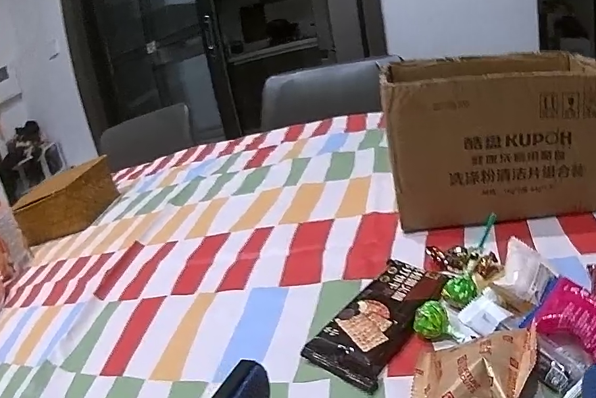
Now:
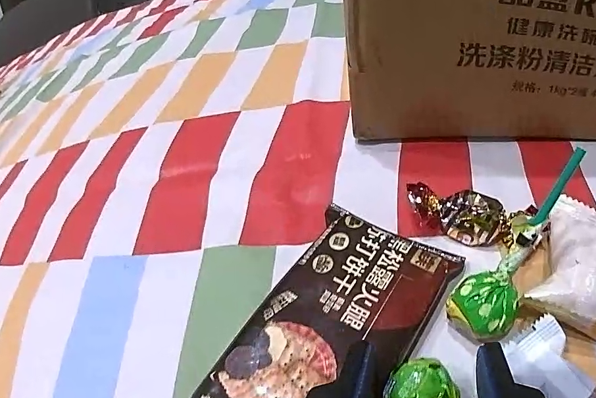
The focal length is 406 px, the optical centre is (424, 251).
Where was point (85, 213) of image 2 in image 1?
[240, 269]
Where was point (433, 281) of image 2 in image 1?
[436, 282]
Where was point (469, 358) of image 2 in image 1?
[454, 317]
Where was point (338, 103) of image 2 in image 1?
[391, 213]
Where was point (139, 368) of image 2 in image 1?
[287, 331]
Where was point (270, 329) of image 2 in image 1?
[360, 302]
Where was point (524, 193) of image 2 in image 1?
[493, 248]
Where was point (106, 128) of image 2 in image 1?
[242, 226]
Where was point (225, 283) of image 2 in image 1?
[335, 295]
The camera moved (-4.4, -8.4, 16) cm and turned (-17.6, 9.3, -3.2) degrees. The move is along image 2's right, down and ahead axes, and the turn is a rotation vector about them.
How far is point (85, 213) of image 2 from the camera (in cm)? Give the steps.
Match in image 1: (240, 269)
Lens distortion: too large to triangulate
Depth ≈ 17.9 cm
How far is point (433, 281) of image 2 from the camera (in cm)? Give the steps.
Match in image 1: (436, 282)
Lens distortion: small
With the camera's turn undone = (436, 282) rotated by (17.6, -9.3, 3.2) degrees = (371, 154)
Disparity in y = 154 − 281 = -127 px
Pixels from centre = 154 − 251 = -97 px
Depth = (focal length × move down − pixels from centre × move ahead) ÷ disparity = (406 × (-8.4) − (-97) × 16) ÷ (-127) = (-3410.4 − (-1552)) ÷ (-127) = -1858.4 ÷ (-127) = 14.6 cm
